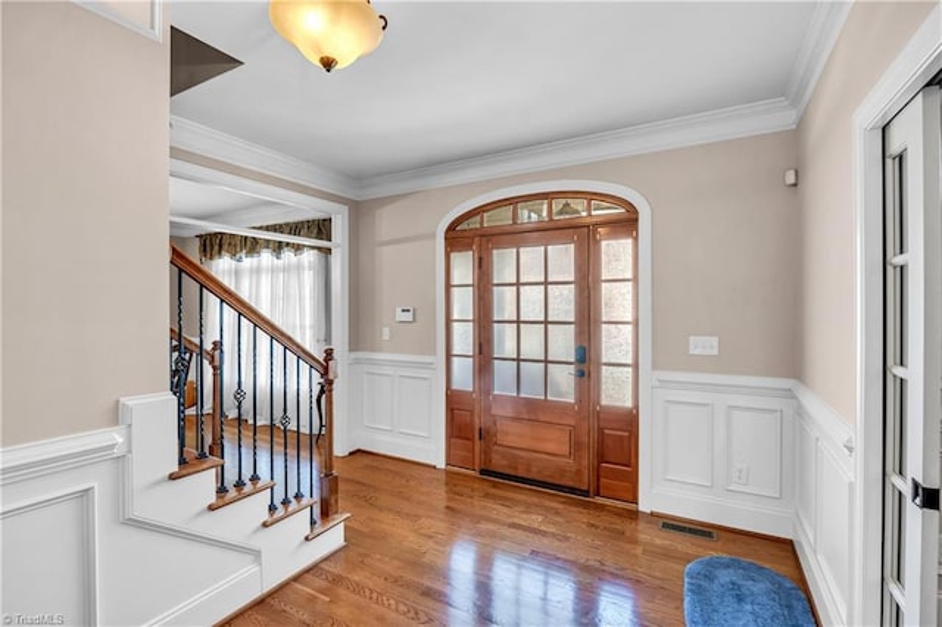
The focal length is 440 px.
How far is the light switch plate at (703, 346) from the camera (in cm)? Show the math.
Opposite edges: (688, 345), (718, 345)
Actual size ≈ 20.6 cm
Size in pixels = 718 - 688 = 30 px
Depth = focal length * actual size / size in pixels = 440 * 20.6 / 30 = 302.1 cm
